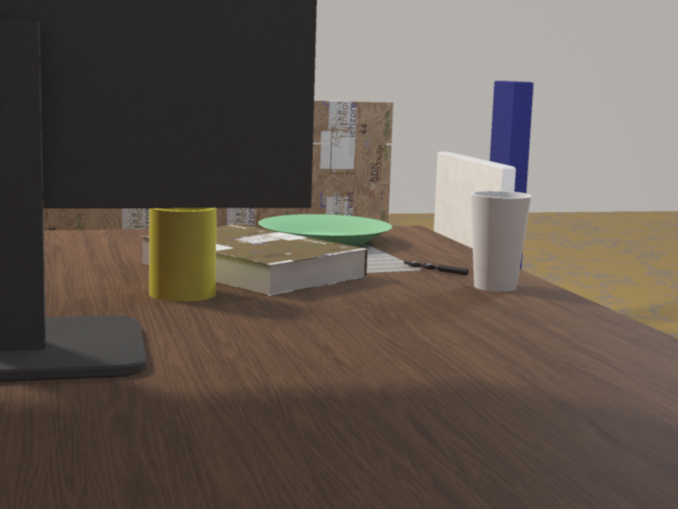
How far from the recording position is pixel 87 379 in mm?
814

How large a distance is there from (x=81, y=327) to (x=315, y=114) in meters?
0.936

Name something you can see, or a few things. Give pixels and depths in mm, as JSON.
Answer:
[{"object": "cup", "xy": [498, 237], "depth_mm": 1170}, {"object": "book", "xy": [280, 261], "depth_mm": 1141}]

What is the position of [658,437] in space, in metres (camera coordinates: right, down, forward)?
(0.228, 0.130, 0.725)

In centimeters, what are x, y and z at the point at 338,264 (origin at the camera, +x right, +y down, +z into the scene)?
(0.0, 1.1, 120.4)

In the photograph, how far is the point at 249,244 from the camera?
1.241 meters

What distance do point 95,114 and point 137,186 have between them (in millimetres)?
70

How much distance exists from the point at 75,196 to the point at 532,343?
44.1 cm

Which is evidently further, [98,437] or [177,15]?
[177,15]

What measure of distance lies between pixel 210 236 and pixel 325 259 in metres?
0.155

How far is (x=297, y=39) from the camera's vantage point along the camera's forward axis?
0.886 m

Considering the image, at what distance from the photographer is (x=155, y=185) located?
880 millimetres

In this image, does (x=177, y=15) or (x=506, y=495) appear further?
(x=177, y=15)

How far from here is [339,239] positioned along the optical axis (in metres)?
1.409

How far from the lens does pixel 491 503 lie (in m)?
0.604

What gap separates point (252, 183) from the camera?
0.899 meters

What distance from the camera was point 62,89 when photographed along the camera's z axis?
84.7 centimetres

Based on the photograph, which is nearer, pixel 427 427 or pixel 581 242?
pixel 427 427
